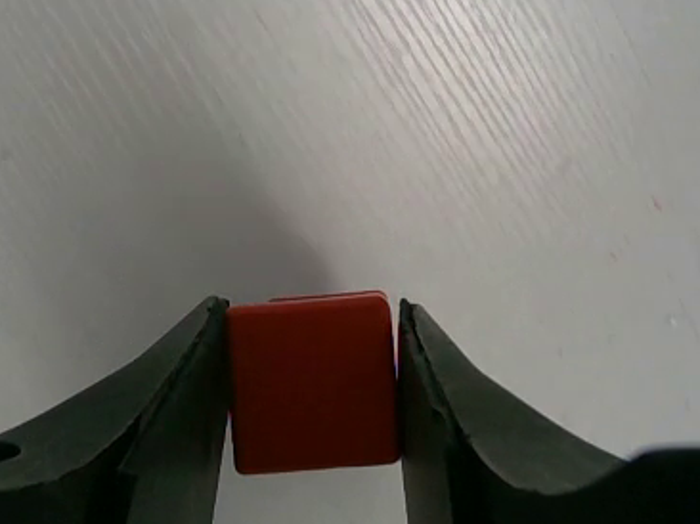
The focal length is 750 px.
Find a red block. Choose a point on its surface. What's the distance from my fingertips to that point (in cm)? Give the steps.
Where the fingertips would meet: at (316, 316), depth ≈ 14.9 cm
Red block: at (312, 360), depth ≈ 14.0 cm
Ahead = object depth − fingertip depth = 14.0 − 14.9 = -0.9 cm
Right of the fingertips ≈ 0.0 cm
Down from the fingertips ≈ 0.7 cm
Distance = √(ahead² + right² + down²) = √((-0.9)² + 0.0² + 0.7²) = 1.1 cm
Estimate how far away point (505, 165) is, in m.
0.235
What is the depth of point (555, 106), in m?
0.232
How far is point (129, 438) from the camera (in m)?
0.082
